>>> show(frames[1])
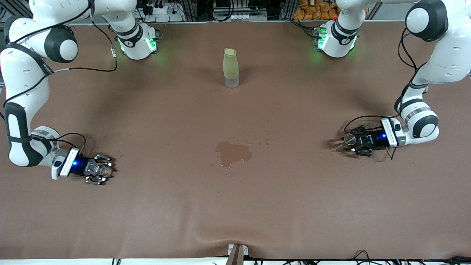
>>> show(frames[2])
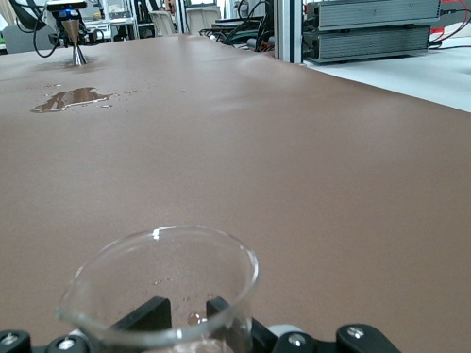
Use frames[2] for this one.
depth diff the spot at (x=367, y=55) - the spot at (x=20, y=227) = 54.4 cm.
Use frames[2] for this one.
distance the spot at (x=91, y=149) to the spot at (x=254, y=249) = 23.6 cm.
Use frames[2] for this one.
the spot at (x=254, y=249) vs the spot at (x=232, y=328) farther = The spot at (x=254, y=249).
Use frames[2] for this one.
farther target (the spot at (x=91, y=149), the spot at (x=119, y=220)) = The spot at (x=91, y=149).
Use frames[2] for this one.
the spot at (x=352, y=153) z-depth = 31.8 cm.
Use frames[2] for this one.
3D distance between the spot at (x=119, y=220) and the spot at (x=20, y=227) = 6.8 cm.
